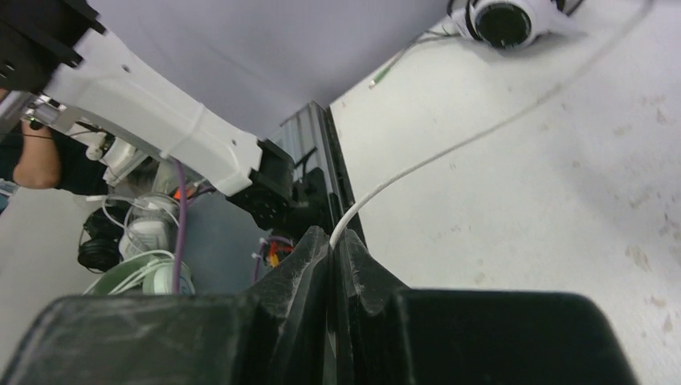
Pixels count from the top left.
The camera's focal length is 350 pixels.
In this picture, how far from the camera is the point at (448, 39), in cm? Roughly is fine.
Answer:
55 centimetres
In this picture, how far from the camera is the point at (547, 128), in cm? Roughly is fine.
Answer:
37 centimetres
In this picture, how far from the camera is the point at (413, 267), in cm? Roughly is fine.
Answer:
39 centimetres
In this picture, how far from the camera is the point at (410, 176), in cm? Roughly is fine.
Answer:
46 centimetres
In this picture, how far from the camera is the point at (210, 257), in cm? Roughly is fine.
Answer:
65 centimetres
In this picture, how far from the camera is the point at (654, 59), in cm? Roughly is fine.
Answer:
34 centimetres
